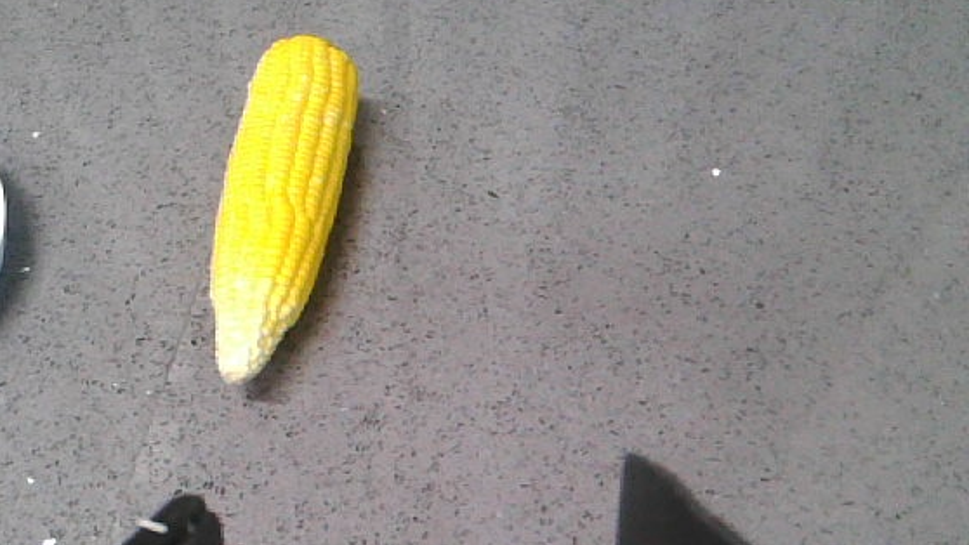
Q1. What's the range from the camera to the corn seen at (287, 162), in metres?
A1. 0.353 m

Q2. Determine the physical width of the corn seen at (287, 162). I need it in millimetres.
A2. 44 mm

